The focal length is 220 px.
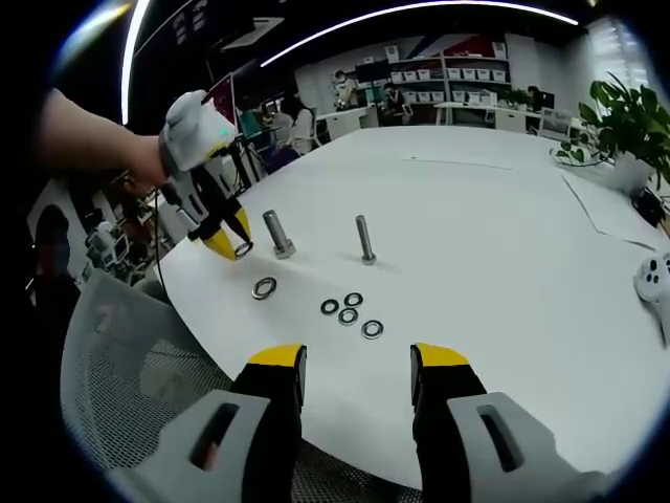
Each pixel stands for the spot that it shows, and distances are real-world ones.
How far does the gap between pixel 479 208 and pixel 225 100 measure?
840 mm

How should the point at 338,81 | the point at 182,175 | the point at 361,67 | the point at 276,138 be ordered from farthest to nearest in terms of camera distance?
the point at 338,81, the point at 361,67, the point at 276,138, the point at 182,175

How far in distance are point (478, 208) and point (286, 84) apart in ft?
18.68

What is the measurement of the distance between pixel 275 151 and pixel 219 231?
243.3cm

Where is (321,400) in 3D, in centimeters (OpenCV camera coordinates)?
(-2.2, 12.1, 14.6)

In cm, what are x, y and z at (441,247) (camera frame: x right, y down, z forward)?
(11.1, -0.1, 25.3)

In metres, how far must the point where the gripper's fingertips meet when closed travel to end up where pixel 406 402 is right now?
0.07

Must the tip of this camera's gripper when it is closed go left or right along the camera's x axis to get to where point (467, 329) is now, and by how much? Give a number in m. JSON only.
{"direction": "right", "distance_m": 0.092}

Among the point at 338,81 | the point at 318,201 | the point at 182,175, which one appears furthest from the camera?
the point at 338,81

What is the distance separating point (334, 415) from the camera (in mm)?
134

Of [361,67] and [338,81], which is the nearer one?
[361,67]

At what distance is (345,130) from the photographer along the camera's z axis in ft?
11.08

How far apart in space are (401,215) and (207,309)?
0.32m

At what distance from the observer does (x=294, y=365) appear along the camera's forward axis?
0.09 meters

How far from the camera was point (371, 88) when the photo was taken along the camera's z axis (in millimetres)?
3244

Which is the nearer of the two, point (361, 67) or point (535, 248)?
point (535, 248)

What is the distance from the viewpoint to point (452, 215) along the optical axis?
0.30 meters

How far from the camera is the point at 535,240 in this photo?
0.22 m

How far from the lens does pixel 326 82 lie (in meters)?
4.19

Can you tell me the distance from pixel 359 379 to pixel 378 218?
0.778 ft

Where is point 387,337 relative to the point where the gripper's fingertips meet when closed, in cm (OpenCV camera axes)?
(2.2, 2.2, 5.3)

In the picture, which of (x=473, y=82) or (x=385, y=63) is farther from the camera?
(x=473, y=82)

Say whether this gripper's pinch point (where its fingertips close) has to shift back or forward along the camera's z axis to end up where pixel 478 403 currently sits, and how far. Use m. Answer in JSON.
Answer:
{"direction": "back", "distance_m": 0.076}

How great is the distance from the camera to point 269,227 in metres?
0.28

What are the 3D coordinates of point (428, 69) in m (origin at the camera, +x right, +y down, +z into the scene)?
(1.758, -4.006, 3.482)

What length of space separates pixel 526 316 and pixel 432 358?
0.467ft

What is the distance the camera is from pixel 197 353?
199 millimetres
